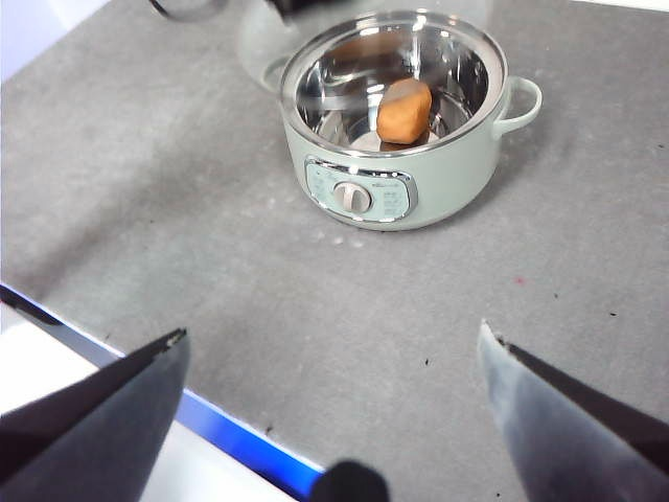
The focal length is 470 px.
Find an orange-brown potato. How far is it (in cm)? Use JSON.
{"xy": [405, 110], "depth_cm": 51.4}
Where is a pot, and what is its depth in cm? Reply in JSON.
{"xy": [397, 168], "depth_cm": 43.8}
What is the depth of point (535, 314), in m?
0.464
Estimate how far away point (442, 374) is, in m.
0.445
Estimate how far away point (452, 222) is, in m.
0.540
